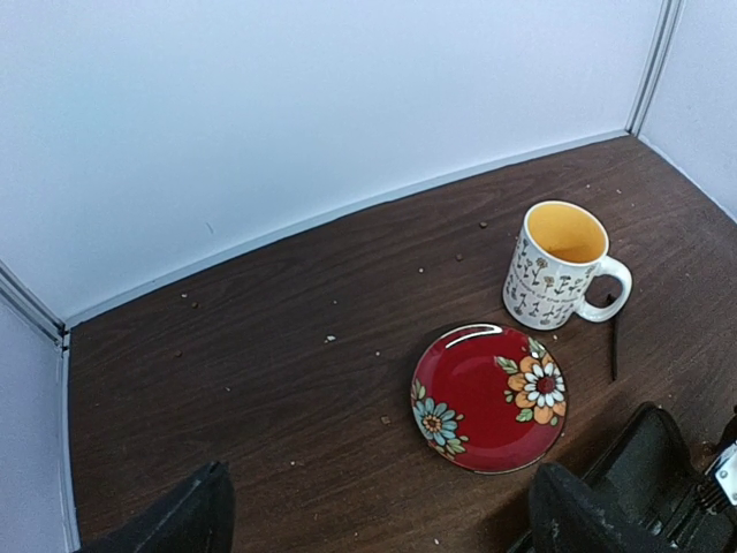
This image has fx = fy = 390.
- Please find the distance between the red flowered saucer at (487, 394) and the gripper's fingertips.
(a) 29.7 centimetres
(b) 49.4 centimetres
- a
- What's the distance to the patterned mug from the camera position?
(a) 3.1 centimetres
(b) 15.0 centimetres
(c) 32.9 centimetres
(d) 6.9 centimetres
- c
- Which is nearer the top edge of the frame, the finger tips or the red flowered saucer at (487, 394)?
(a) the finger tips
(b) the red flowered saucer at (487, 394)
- b
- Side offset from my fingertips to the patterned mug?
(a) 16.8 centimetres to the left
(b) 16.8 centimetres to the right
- b
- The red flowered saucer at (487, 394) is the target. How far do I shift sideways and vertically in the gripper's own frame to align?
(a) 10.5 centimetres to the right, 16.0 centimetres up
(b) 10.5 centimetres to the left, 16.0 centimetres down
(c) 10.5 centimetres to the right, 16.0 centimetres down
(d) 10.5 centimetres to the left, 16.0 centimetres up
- c
